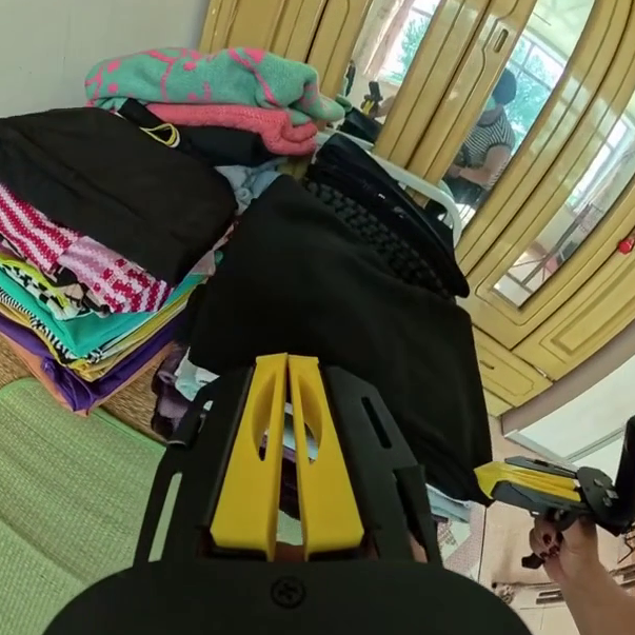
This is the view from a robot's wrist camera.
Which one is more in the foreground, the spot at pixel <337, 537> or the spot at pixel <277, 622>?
spot at pixel <277, 622>
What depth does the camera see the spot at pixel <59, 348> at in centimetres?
30.0
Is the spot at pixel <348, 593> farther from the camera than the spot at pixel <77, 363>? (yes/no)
no
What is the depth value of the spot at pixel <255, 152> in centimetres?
56.2
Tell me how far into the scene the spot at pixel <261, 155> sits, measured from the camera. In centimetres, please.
58.5
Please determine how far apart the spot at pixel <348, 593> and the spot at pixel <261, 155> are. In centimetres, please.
68.6
